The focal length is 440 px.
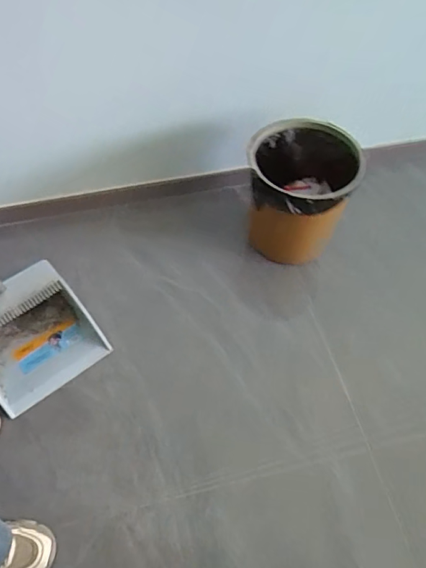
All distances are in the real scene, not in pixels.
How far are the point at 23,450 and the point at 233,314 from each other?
552 millimetres

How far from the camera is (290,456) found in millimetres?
926

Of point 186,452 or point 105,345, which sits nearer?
point 186,452

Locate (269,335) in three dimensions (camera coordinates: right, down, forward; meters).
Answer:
(0.135, 0.125, 1.066)

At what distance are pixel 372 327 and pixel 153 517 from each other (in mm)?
644

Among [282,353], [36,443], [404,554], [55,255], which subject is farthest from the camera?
[55,255]

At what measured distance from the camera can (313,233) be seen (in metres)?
1.197

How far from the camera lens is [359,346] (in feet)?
3.417

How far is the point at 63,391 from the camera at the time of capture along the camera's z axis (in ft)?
3.288

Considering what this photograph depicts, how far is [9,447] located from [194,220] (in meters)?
0.723

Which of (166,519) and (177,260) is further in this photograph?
(177,260)

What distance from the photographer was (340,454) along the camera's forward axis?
0.928 metres

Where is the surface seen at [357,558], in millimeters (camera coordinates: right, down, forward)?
(273, 519, 839)

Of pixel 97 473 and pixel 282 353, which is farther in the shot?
pixel 282 353

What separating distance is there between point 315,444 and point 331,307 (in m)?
0.330

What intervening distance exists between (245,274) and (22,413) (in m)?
0.626

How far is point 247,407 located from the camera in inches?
38.67

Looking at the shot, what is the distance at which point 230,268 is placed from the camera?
3.926 feet

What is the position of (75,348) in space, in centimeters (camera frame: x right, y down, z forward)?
(-32.2, 15.2, 104.0)

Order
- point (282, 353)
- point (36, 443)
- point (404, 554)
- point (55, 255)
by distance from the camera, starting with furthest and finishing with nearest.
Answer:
point (55, 255)
point (282, 353)
point (36, 443)
point (404, 554)

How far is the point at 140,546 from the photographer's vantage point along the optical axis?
0.838 metres

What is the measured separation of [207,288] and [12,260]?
51.2cm

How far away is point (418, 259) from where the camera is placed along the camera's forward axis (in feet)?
4.415
